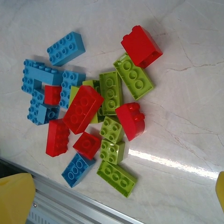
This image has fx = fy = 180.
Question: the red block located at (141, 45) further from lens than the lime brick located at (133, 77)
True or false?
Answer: false

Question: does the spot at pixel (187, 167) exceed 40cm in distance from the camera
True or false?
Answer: false

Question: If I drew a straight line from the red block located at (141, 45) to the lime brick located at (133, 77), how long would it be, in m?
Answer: 0.047m

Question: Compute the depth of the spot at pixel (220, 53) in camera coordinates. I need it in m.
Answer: 0.204m

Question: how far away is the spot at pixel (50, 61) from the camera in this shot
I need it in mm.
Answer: 317mm

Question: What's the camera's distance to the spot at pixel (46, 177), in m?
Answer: 0.393m

